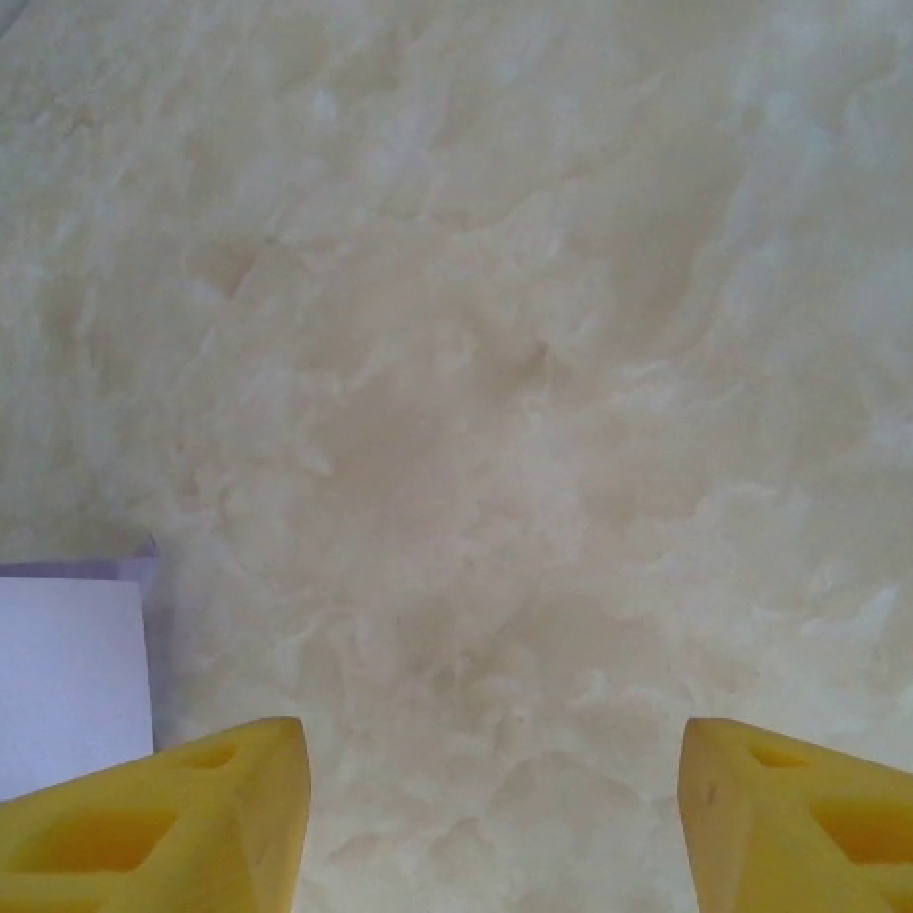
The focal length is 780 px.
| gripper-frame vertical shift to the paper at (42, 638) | down by 4 inches |
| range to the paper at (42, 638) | 10 inches |
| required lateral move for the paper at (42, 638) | left |
